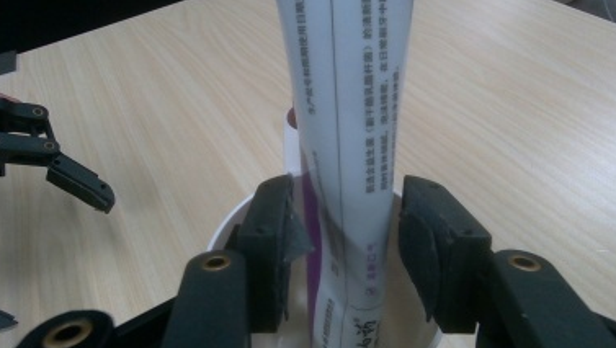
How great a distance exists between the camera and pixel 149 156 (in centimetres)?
28.2

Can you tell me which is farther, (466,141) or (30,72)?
(30,72)

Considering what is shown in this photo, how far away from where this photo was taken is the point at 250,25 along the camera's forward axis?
403 millimetres

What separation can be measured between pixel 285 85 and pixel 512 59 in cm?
21.5

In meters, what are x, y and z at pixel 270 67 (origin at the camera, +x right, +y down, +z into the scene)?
(-0.036, -0.103, 0.347)

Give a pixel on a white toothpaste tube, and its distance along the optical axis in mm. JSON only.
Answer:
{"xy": [348, 107], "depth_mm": 72}

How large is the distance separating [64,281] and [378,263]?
0.710 ft

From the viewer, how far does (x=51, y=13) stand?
510mm

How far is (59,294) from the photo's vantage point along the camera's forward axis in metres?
0.214

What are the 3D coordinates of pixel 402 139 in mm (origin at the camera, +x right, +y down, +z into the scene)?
(73, -26, 274)

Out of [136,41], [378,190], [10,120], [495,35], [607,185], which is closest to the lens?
[378,190]

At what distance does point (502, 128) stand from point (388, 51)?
0.247 metres

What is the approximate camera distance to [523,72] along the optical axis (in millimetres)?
317

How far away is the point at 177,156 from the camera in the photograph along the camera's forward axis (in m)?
0.280

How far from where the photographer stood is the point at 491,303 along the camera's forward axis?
67 mm

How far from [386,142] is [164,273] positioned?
0.616ft

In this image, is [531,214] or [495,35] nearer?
[531,214]

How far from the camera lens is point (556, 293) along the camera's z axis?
2.30 inches
